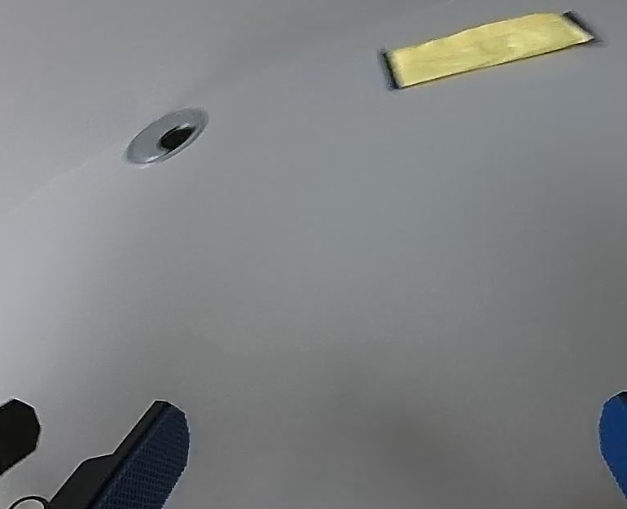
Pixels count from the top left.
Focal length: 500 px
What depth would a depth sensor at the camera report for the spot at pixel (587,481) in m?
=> 0.131 meters
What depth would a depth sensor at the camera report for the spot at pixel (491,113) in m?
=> 0.257 meters
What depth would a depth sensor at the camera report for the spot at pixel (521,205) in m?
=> 0.209 meters
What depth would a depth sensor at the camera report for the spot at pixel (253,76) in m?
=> 0.359 meters
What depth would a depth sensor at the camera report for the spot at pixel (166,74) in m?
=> 0.339 meters
